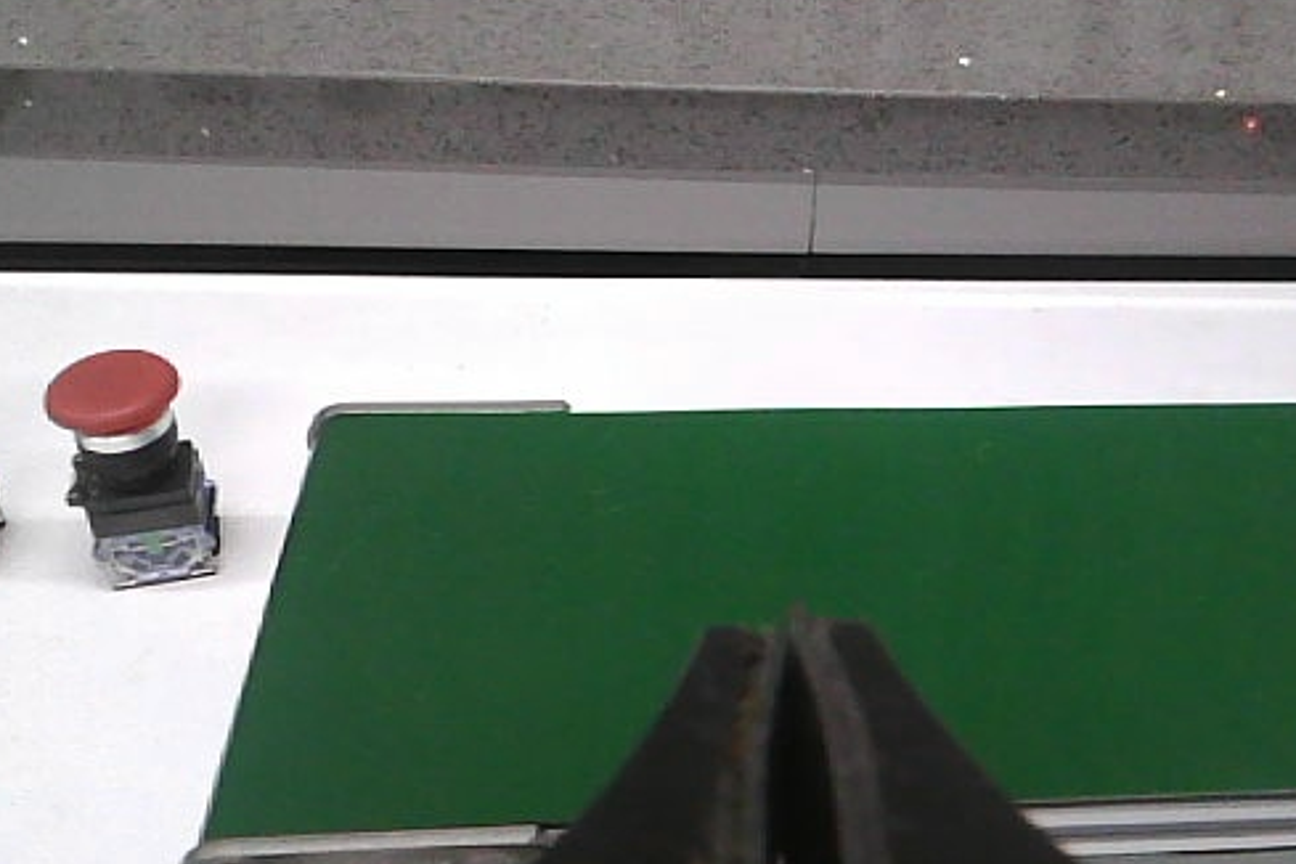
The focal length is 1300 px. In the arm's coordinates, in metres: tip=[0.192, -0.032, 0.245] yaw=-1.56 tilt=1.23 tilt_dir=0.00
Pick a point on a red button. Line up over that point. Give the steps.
Red button: at (117, 390)
Spot straight below the gripper: below the image
Gap right in the image ≈ -0.191 m
Gap up in the image ≈ 0.250 m
Image right, in the arm's axes = (cos(yaw), sin(yaw)) = (cos(-1.56), sin(-1.56)) = (0.011, -1.000)
Image up, in the arm's axes = (-sin(yaw), cos(yaw)) = (1.000, 0.011)
Move = gap right × image right + gap up × image up = -0.191 × (0.011, -1.000) + 0.250 × (1.000, 0.011) = (0.248, 0.194) m
Target = tip + move = (0.192, -0.032) + (0.248, 0.194) = (0.440, 0.162) m
Distance to move = √(0.248² + 0.194²) = 0.315 m
Lined up before the move (within 0.02 m)? 0.315 ≥ 0.02, so no
